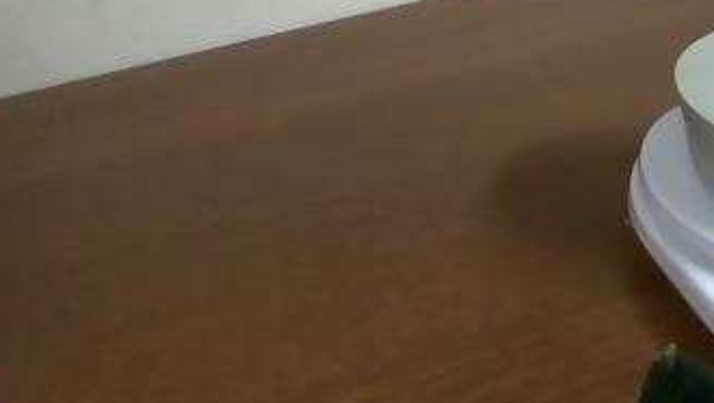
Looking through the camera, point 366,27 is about 0.60 m away.
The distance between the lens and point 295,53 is 0.58 m.
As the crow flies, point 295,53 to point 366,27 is 0.07 m.
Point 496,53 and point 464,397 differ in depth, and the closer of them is point 464,397.
